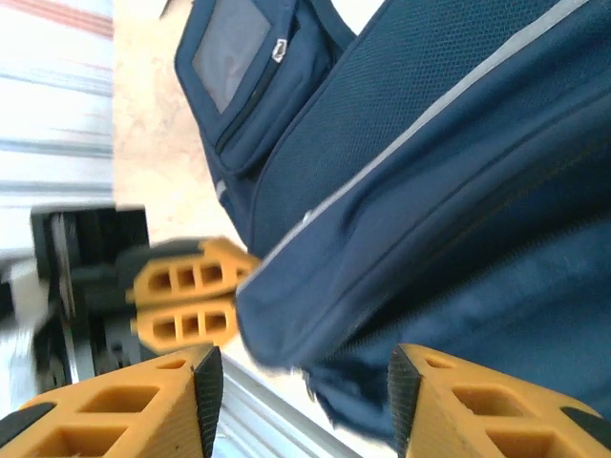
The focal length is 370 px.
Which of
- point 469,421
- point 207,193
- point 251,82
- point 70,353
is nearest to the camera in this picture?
point 469,421

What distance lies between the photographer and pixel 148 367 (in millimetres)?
77

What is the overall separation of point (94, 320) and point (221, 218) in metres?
0.287

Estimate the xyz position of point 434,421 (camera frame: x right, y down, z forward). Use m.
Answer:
(0.022, 0.034, 0.065)

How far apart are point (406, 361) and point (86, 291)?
141 millimetres

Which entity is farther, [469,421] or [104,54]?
[104,54]

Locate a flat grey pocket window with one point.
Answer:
(232,59)

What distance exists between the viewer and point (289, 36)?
23.4 centimetres

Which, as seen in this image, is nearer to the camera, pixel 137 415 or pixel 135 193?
pixel 137 415

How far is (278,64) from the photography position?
9.52 inches

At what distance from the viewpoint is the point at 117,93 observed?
642 mm

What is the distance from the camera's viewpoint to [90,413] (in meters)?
0.061

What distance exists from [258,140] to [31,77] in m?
0.585

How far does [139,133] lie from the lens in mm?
586

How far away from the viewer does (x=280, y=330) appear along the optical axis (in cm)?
15.4

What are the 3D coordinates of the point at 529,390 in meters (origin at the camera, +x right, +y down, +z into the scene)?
(0.041, 0.030, 0.068)

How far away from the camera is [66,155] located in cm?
67.1

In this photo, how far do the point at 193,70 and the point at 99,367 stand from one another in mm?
258
